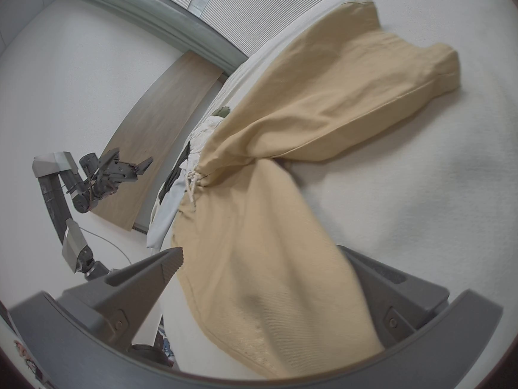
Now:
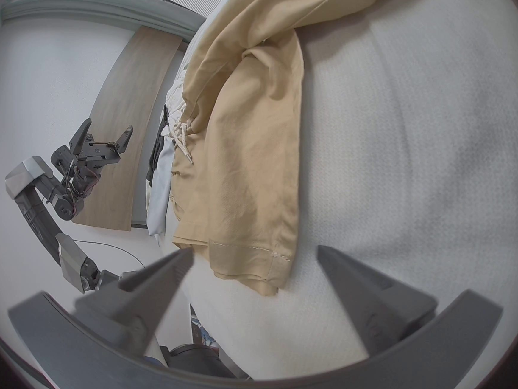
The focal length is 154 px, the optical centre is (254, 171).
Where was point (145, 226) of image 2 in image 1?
[145, 233]
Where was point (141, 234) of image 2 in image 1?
[139, 238]
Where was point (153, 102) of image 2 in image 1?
[183, 125]
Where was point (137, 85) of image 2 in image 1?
[173, 104]
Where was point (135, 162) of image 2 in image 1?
[152, 174]
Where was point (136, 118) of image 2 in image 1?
[164, 134]
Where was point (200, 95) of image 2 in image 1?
[210, 173]
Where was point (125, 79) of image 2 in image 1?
[164, 96]
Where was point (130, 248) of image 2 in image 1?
[124, 246]
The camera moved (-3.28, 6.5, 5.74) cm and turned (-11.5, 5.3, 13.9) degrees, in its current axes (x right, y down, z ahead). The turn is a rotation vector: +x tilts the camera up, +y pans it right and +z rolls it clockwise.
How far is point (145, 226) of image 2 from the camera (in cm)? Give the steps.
In image 1: (145, 233)
Lens distortion: too large to triangulate
Depth by eye ≈ 78.6 cm
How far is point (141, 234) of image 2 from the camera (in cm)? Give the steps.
In image 1: (139, 238)
Lens distortion: too large to triangulate
Depth by eye ≈ 82.8 cm
